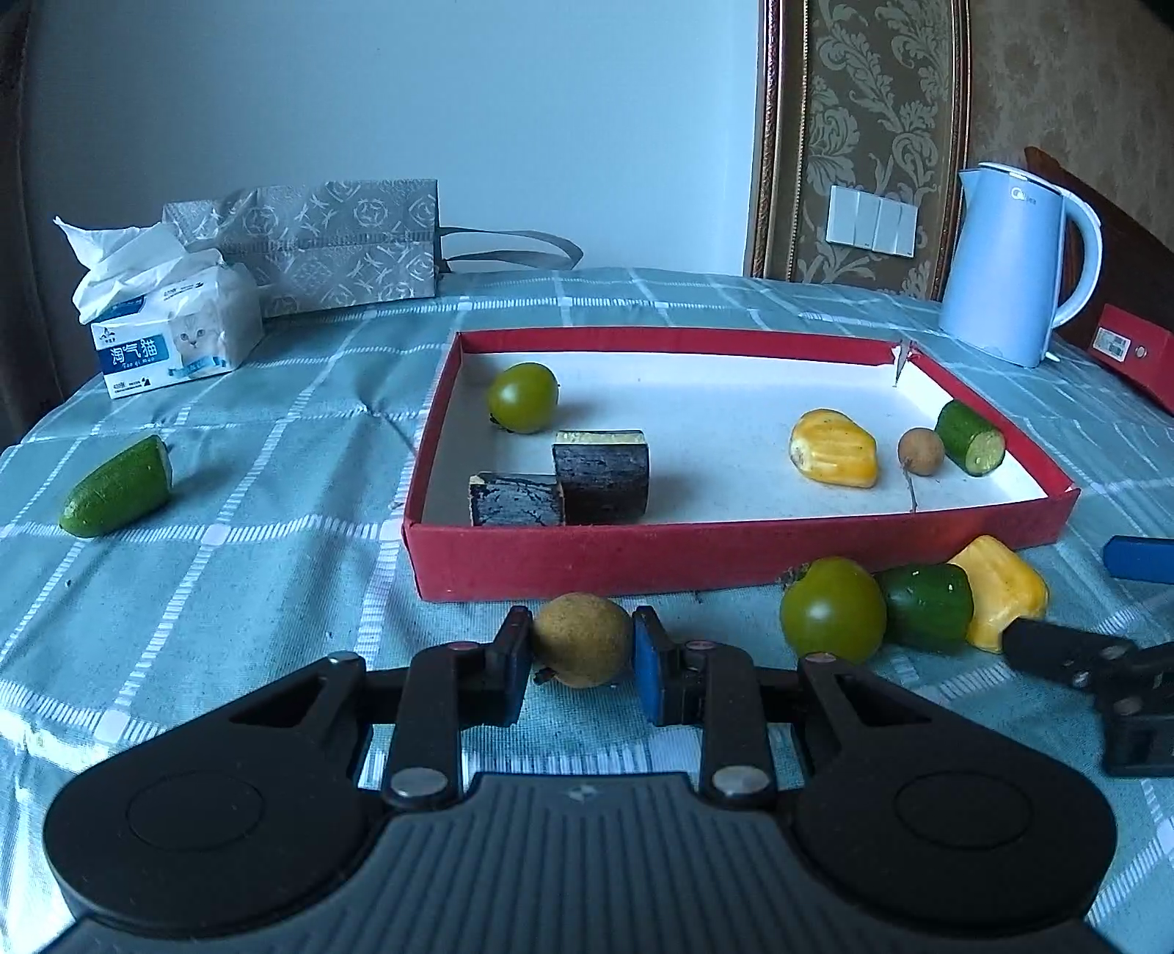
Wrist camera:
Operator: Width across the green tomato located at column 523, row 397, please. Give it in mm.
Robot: about 35mm
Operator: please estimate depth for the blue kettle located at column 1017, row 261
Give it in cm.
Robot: about 44.2cm
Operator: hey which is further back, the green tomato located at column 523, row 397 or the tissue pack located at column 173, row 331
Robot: the tissue pack
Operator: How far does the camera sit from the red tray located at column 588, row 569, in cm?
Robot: about 17.5cm
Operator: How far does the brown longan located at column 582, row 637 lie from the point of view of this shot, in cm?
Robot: about 13.5cm
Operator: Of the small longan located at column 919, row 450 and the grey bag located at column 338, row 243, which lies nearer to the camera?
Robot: the small longan
